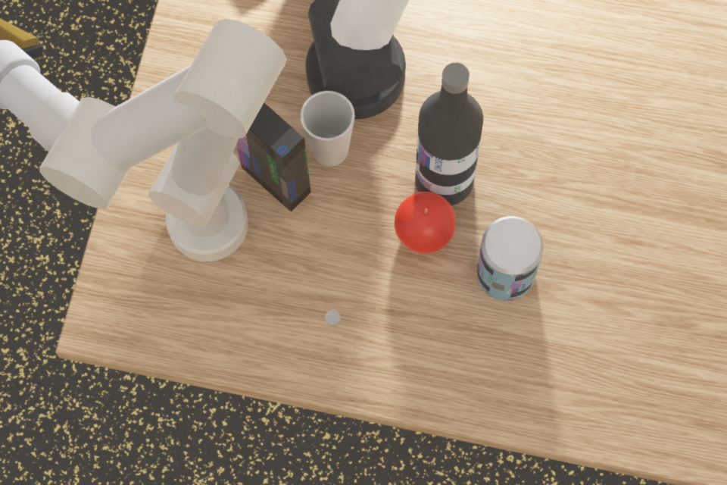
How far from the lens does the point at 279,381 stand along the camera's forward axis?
181.2 cm

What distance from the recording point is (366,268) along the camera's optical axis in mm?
1861

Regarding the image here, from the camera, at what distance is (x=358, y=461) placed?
2.599m

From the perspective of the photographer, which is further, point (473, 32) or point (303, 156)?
point (473, 32)

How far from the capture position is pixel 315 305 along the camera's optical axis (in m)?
1.845

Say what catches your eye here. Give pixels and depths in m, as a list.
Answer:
- can (509,258): 1.747 m
- box (276,158): 1.742 m

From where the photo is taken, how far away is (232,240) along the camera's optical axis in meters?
1.840

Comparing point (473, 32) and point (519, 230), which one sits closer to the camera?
point (519, 230)

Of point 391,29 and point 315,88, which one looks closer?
point 391,29

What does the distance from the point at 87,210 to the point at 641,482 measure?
112.5 centimetres

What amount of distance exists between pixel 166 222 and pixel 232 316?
0.472 feet

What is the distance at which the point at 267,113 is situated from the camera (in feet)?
5.719

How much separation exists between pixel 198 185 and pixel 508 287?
40.2 cm

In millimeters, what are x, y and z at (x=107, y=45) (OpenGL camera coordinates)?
(-500, 383, -2881)

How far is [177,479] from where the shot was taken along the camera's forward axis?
8.503ft

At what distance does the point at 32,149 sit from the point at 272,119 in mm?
1189

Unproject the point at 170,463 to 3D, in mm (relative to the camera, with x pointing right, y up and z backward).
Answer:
(-339, -389, -2601)

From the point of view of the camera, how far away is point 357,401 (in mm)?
1803
